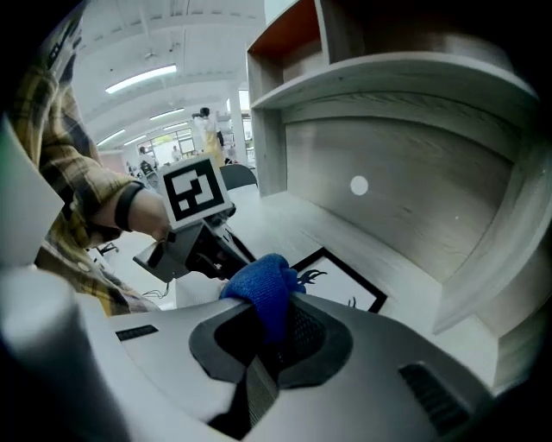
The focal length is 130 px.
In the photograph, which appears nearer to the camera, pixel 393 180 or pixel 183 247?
pixel 183 247

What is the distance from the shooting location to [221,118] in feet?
10.073

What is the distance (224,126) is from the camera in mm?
3233

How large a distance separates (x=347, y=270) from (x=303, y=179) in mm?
357

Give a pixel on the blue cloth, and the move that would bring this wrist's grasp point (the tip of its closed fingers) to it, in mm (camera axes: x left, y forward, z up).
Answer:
(263, 289), offset (0, -30, 10)

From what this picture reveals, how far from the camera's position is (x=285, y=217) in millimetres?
391

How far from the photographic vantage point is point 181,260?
12.0cm

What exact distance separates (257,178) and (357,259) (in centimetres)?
42.4

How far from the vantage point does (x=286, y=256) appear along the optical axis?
267mm

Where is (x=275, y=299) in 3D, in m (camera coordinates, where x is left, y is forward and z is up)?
(0.000, 0.075, -0.049)

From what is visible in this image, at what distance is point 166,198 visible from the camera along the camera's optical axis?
10.1 cm

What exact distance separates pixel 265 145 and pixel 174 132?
5582 mm

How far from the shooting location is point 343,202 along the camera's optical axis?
0.355m

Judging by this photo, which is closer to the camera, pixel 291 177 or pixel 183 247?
pixel 183 247

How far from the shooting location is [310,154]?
0.398 meters

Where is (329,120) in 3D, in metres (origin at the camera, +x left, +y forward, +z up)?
(-0.146, 0.286, 0.274)

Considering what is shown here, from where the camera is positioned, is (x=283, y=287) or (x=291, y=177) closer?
(x=283, y=287)

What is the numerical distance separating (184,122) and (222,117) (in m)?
1.861
